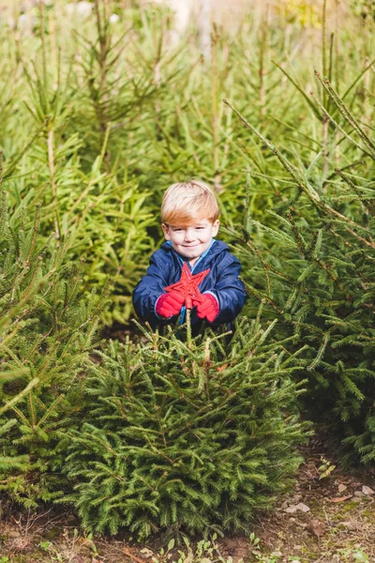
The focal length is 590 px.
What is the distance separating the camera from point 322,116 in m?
3.96

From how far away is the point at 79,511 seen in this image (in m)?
2.76

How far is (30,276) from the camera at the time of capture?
9.86 feet

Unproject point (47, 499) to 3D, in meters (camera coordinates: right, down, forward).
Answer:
(-0.66, 1.03, 2.77)

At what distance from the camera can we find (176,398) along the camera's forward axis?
2771mm

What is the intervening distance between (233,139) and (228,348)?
2.73 metres

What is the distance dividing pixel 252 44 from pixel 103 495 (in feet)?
20.2

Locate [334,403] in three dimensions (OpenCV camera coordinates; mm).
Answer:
(873, 728, 3496)

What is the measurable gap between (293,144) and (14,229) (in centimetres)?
287

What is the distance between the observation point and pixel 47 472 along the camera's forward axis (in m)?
2.92

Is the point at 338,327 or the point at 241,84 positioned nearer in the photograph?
the point at 338,327

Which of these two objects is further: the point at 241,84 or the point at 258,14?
the point at 258,14

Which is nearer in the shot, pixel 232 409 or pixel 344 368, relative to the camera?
pixel 232 409

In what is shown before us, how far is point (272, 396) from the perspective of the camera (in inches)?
111

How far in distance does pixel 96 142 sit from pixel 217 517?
11.3 feet

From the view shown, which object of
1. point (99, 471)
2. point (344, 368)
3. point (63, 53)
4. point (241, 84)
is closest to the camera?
point (99, 471)

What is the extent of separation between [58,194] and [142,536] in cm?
254

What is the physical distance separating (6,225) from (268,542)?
2070mm

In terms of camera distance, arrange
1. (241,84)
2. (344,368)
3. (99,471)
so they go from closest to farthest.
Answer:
(99,471)
(344,368)
(241,84)

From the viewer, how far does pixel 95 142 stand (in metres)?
5.19

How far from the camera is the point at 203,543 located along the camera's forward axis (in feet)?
9.09

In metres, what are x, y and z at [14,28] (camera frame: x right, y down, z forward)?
(-1.97, -2.88, 6.70)

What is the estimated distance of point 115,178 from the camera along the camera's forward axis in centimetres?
488
